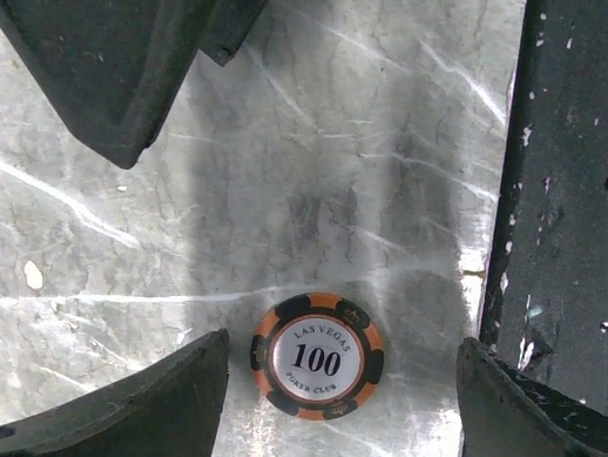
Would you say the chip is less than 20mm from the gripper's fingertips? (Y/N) Y
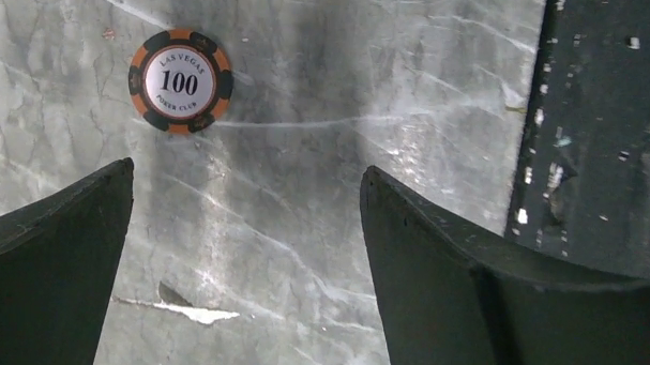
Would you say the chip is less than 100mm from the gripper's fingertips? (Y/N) Y
